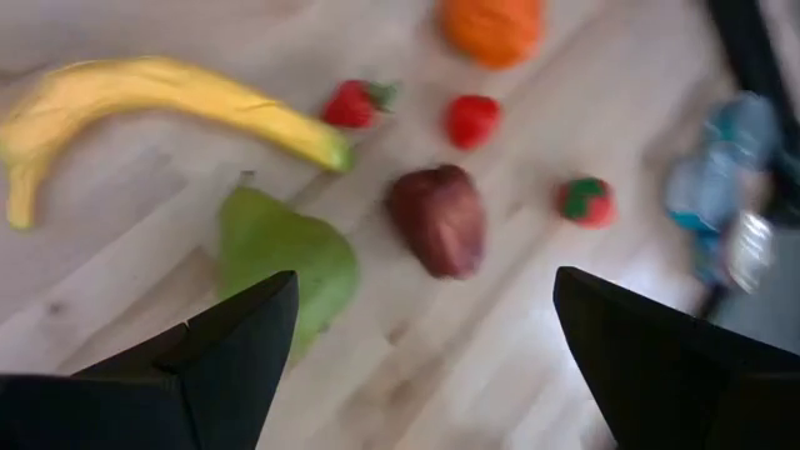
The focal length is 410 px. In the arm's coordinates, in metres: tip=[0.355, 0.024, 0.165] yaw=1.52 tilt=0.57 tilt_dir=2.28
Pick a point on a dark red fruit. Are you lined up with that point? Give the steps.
Dark red fruit: pixel (436, 219)
Where the gripper would land: (325, 262)
Offset right in the picture: about 0.069 m
Offset up in the picture: about 0.024 m
Picture right, in the arm's axes = (cos(yaw), sin(yaw)) = (cos(1.52), sin(1.52)) = (0.051, 0.999)
Picture up, in the arm's axes = (-sin(yaw), cos(yaw)) = (-0.999, 0.051)
Move = offset right * picture right + offset up * picture up = 0.069 * (0.051, 0.999) + 0.024 * (-0.999, 0.051) = (-0.020, 0.070) m
Goal = tip + move = (0.355, 0.024) + (-0.020, 0.070) = (0.335, 0.094) m
Length of the move = sqrt((-0.020)^2 + 0.070^2) = 0.073 m
Lined up (within 0.02 m)? 0.073 >= 0.02, so no
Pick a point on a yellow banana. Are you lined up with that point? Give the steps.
Yellow banana: pixel (163, 96)
Where the gripper would land: (325, 262)
Offset right in the picture: about -0.078 m
Offset up in the picture: about 0.084 m
Picture right, in the arm's axes = (cos(yaw), sin(yaw)) = (cos(1.52), sin(1.52)) = (0.051, 0.999)
Picture up, in the arm's axes = (-sin(yaw), cos(yaw)) = (-0.999, 0.051)
Move = offset right * picture right + offset up * picture up = -0.078 * (0.051, 0.999) + 0.084 * (-0.999, 0.051) = (-0.088, -0.074) m
Goal = tip + move = (0.355, 0.024) + (-0.088, -0.074) = (0.267, -0.050) m
Length of the move = sqrt((-0.088)^2 + (-0.074)^2) = 0.115 m
Lined up (within 0.02 m)? 0.115 >= 0.02, so no
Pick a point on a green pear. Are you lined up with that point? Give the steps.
Green pear: pixel (281, 258)
Where the gripper would land: (325, 262)
Offset right in the picture: about -0.022 m
Offset up in the picture: about 0.002 m
Picture right, in the arm's axes = (cos(yaw), sin(yaw)) = (cos(1.52), sin(1.52)) = (0.051, 0.999)
Picture up, in the arm's axes = (-sin(yaw), cos(yaw)) = (-0.999, 0.051)
Move = offset right * picture right + offset up * picture up = -0.022 * (0.051, 0.999) + 0.002 * (-0.999, 0.051) = (-0.003, -0.022) m
Goal = tip + move = (0.355, 0.024) + (-0.003, -0.022) = (0.352, 0.002) m
Length of the move = sqrt((-0.003)^2 + (-0.022)^2) = 0.022 m
Lined up (within 0.02 m)? 0.022 >= 0.02, so no
